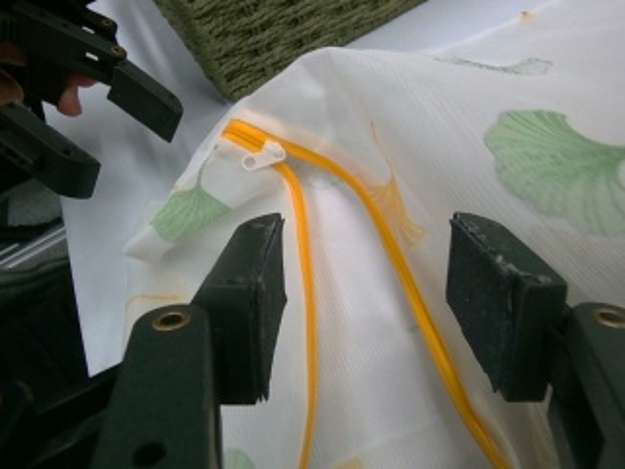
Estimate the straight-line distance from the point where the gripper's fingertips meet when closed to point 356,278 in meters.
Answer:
0.070

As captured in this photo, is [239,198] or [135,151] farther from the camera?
[135,151]

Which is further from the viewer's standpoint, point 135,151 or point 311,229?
point 135,151

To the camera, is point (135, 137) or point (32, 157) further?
point (135, 137)

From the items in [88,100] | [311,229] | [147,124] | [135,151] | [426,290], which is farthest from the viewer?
[88,100]

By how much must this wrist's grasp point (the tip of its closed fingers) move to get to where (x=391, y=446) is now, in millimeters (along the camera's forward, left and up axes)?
(30, -10, -65)

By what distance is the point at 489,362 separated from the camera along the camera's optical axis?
8.0 centimetres

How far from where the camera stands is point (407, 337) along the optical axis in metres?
0.160

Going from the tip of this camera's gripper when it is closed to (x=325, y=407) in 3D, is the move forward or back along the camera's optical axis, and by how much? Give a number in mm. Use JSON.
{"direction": "forward", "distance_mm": 43}

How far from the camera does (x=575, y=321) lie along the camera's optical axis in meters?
0.066

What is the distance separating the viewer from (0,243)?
1.144m

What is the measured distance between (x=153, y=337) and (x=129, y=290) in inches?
6.31

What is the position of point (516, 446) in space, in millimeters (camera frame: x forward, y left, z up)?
(116, -58, -60)

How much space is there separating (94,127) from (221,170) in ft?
0.493

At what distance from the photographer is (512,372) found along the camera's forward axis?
2.95 inches

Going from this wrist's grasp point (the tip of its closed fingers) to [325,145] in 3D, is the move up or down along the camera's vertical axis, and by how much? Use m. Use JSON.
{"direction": "up", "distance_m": 0.050}

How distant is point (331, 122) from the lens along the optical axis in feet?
0.678

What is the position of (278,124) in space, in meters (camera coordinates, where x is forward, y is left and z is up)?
(0.212, 0.016, 0.055)

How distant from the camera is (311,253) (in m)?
0.194

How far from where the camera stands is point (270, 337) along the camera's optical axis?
0.082 metres

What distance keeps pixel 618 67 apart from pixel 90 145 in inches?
12.51

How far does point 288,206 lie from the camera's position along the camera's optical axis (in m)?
0.208

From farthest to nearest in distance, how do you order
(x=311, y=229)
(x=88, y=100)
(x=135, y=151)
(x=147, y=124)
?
1. (x=88, y=100)
2. (x=135, y=151)
3. (x=147, y=124)
4. (x=311, y=229)

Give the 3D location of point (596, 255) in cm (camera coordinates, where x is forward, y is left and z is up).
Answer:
(15.6, -11.0, -0.8)

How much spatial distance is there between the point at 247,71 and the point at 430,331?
192mm

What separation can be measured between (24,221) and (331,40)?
47.28 inches

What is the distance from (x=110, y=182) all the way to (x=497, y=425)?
243mm
